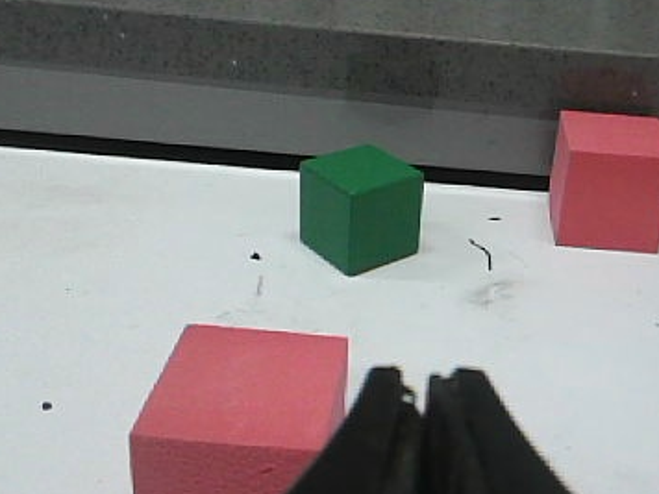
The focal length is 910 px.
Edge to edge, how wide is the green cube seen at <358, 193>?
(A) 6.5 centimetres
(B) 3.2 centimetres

A

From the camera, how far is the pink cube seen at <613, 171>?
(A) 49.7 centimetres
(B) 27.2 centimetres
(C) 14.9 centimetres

A

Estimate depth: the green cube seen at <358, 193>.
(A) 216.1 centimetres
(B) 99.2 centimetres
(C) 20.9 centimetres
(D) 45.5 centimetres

D

